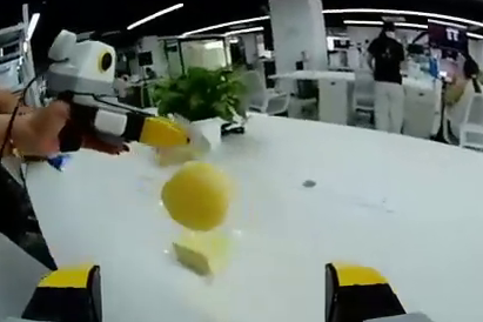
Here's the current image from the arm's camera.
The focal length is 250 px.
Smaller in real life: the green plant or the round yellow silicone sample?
the round yellow silicone sample
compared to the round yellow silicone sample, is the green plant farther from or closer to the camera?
farther
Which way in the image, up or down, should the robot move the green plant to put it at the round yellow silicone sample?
down
